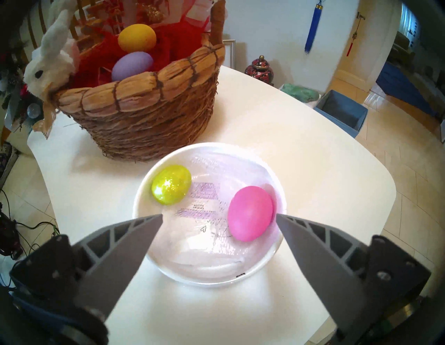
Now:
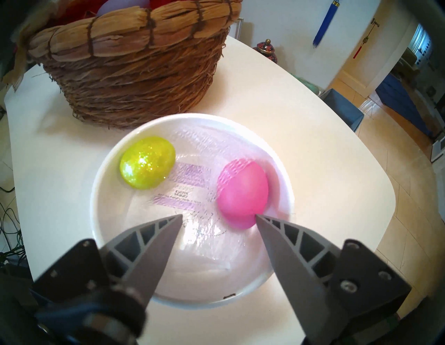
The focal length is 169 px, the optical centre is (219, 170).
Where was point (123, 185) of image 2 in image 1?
[154, 203]
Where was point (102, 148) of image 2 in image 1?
[132, 179]
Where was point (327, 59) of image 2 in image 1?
[321, 63]
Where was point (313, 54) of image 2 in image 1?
[306, 60]
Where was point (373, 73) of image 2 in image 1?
[370, 66]
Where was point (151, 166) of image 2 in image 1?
[174, 186]
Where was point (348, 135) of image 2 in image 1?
[341, 136]
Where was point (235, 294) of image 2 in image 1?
[245, 273]
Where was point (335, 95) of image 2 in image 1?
[335, 96]
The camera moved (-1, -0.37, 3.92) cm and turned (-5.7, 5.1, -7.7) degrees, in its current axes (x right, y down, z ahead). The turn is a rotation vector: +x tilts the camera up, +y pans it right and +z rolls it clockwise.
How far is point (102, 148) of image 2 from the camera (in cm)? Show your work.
In image 1: (132, 179)
Lens distortion: too large to triangulate
Estimated depth: about 17.4 cm
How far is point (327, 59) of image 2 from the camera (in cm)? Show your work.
In image 1: (321, 63)
Lens distortion: too large to triangulate
Estimated depth: about 101.7 cm
